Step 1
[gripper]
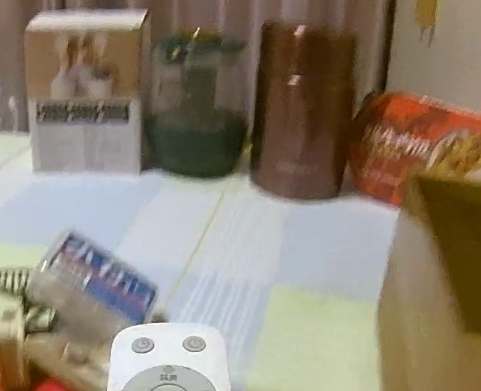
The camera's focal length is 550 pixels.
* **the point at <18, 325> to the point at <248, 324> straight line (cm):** 17.2
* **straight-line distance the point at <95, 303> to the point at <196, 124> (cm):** 32.7
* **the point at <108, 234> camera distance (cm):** 52.3
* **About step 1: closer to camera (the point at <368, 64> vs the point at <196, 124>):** point at <196, 124>
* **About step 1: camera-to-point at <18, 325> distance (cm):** 31.5
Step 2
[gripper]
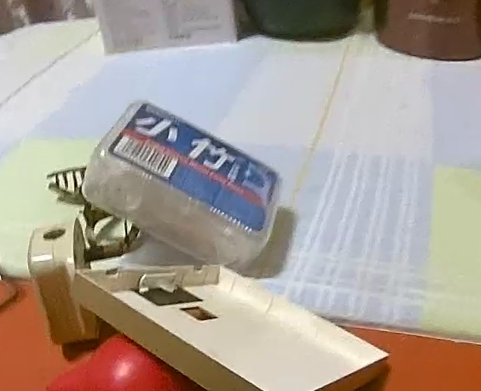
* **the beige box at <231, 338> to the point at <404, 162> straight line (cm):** 20.0
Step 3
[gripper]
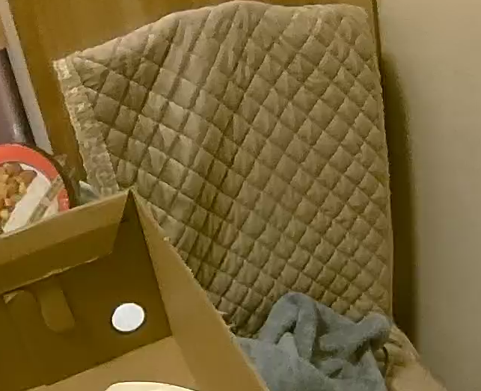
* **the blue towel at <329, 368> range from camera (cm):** 67.9
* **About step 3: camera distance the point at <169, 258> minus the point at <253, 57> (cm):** -38.3
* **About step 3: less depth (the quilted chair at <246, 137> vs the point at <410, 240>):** quilted chair at <246, 137>
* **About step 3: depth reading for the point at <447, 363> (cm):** 88.9
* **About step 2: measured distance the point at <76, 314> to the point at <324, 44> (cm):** 37.5
